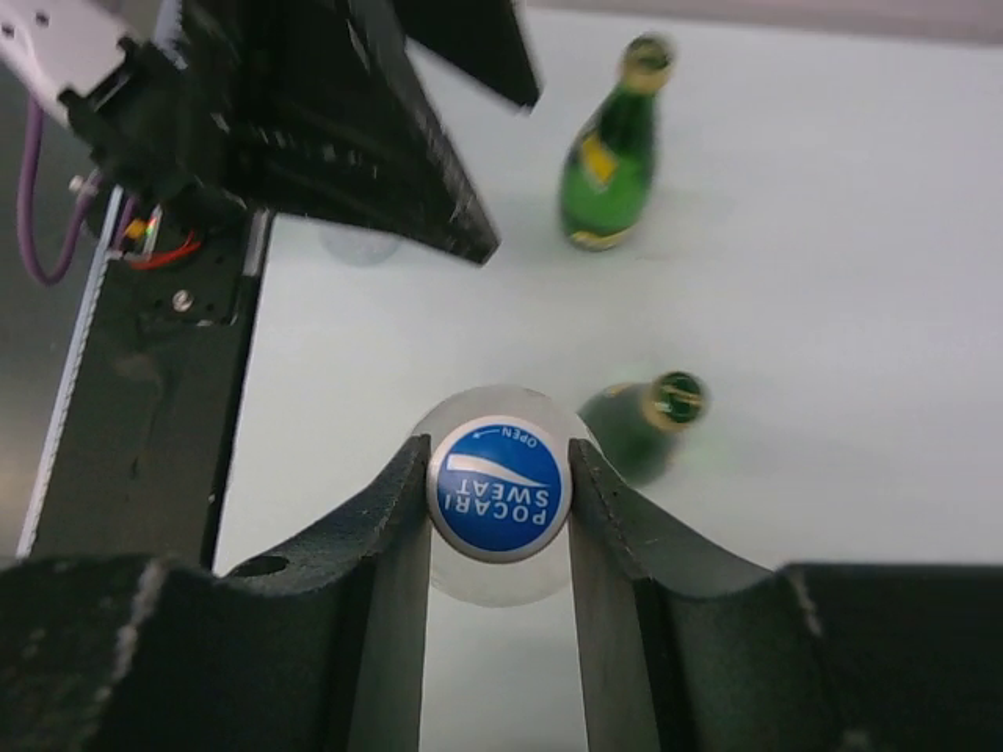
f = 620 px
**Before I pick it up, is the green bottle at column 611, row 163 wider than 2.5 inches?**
no

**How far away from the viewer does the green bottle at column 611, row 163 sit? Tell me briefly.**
Looking through the camera, the green bottle at column 611, row 163 is about 40 centimetres away.

